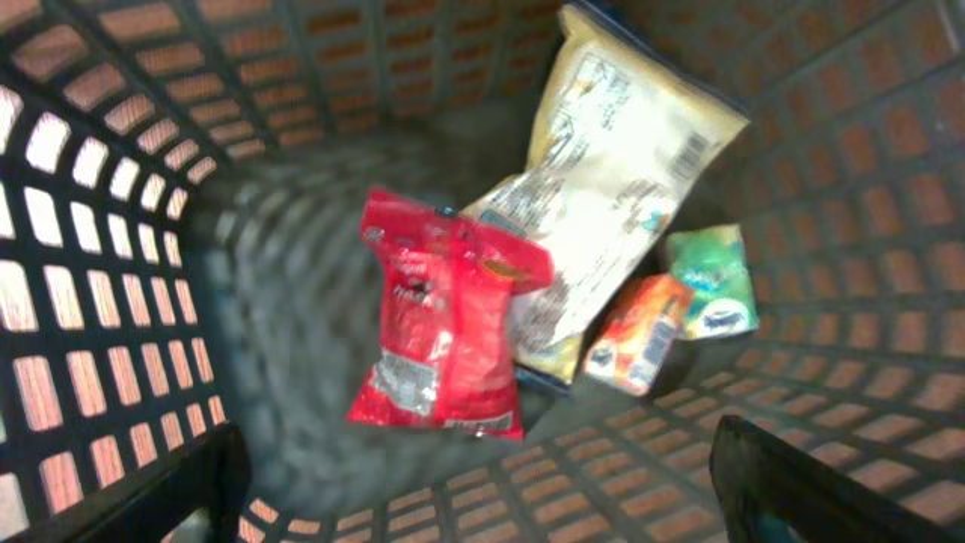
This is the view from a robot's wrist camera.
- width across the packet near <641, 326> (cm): 4
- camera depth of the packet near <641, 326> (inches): 12
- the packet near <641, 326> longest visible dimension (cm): 8
